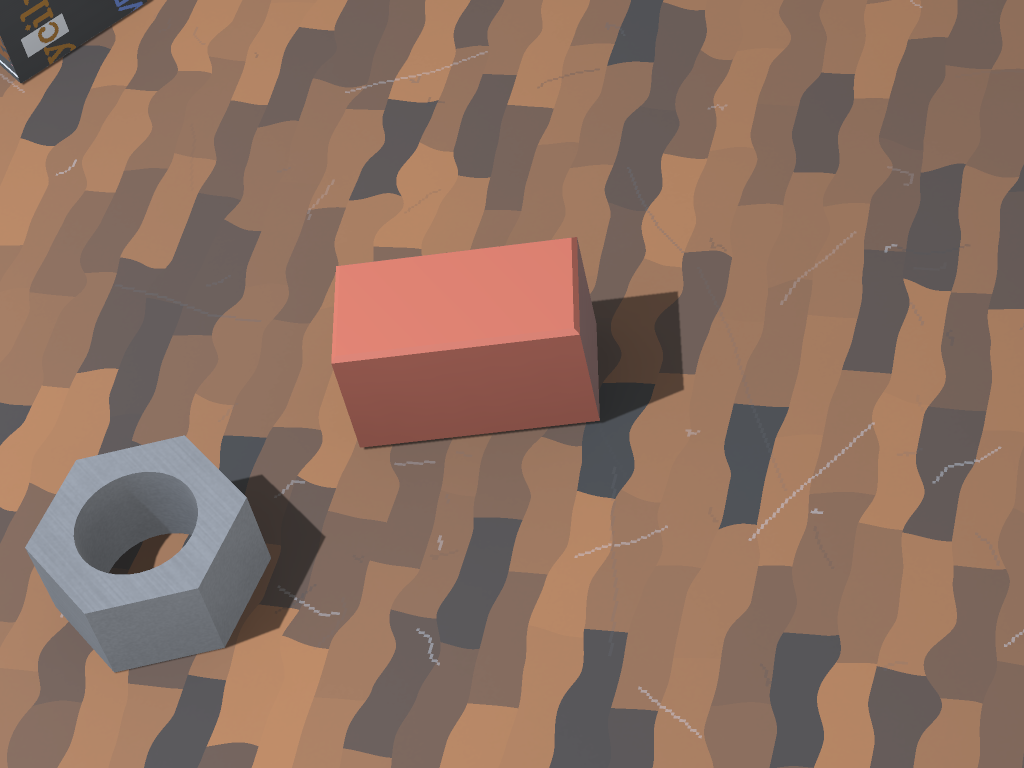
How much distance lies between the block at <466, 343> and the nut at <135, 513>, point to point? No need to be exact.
76 mm

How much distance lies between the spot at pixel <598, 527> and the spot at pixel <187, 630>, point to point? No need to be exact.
82 mm

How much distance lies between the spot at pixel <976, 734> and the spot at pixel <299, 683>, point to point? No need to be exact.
129 mm

